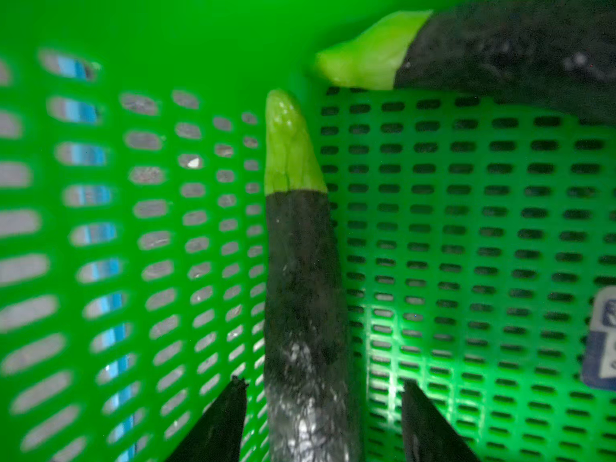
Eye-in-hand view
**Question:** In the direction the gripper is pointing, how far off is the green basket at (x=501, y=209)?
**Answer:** That'd be 25 millimeters.

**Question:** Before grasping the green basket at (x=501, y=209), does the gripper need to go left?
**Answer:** Nope

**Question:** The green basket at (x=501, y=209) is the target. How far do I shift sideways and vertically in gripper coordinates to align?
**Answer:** You'd move 59 millimeters right and 56 millimeters up.

